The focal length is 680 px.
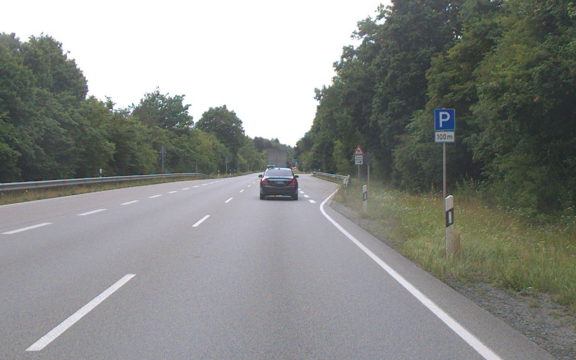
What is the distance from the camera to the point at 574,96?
2028cm

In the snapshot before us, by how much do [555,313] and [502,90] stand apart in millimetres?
14434

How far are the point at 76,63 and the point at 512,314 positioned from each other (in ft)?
154

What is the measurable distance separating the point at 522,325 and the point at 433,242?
5385 millimetres

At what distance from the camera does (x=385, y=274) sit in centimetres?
992

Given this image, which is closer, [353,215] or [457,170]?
[353,215]

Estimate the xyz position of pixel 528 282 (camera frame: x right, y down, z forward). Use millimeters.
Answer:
(3121, 1266, 8900)

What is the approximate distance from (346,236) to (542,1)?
1073 cm

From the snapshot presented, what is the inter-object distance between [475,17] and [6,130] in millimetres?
23639

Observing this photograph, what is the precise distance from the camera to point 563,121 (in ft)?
74.7

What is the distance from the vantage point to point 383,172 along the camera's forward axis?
56751 millimetres

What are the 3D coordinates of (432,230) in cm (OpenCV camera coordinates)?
(324, 108, 1533)

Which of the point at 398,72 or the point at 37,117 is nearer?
the point at 37,117

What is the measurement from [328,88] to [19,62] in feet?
146

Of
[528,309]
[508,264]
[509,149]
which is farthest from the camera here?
[509,149]

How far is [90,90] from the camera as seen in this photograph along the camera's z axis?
50.4 meters

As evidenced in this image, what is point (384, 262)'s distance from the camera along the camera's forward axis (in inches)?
436

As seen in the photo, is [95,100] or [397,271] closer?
[397,271]

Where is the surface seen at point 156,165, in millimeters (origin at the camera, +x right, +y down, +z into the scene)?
(-14386, -1550, 74869)

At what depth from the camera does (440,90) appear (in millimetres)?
34487

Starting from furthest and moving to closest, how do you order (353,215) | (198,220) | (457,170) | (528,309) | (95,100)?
(95,100) > (457,170) > (353,215) > (198,220) > (528,309)

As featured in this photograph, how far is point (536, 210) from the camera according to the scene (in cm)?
1874

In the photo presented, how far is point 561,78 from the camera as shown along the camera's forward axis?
18892 millimetres
